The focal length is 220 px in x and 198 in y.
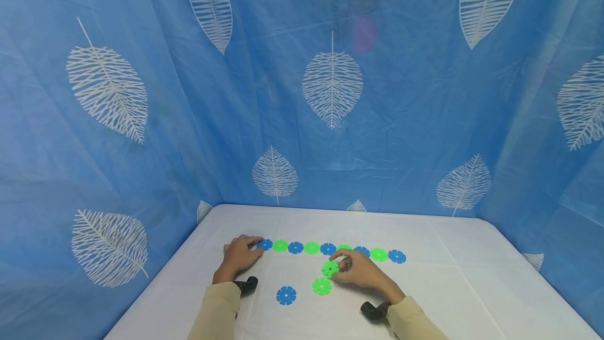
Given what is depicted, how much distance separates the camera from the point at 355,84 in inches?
23.95

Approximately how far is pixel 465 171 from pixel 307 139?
19.40 inches

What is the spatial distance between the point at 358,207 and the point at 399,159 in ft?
0.814

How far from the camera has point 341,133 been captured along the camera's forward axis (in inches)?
27.17

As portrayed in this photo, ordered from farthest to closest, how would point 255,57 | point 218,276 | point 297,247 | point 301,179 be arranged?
point 301,179 > point 297,247 > point 255,57 > point 218,276

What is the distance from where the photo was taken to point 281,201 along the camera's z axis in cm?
85.1

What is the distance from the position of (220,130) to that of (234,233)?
38.2 cm

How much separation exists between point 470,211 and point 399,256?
1.122ft

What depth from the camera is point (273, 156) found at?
2.460ft

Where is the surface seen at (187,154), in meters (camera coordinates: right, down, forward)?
(-0.362, -0.058, 0.715)

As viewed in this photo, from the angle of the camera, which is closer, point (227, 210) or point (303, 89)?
point (303, 89)

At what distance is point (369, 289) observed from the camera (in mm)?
535

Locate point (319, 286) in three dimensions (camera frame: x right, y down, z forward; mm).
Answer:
(48, 324, 557)

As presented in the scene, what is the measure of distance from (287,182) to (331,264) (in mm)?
336

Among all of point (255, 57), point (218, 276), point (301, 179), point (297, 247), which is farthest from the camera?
point (301, 179)

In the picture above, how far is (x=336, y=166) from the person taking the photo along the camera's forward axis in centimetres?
74.0

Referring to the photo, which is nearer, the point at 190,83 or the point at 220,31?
the point at 220,31

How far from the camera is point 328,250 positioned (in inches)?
25.87

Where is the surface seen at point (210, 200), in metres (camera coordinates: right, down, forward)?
(-0.340, 0.129, 0.845)

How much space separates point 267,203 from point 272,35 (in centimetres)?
60.2

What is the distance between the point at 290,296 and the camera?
53.5 cm

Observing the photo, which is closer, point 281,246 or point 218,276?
point 218,276

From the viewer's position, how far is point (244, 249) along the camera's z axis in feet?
2.016
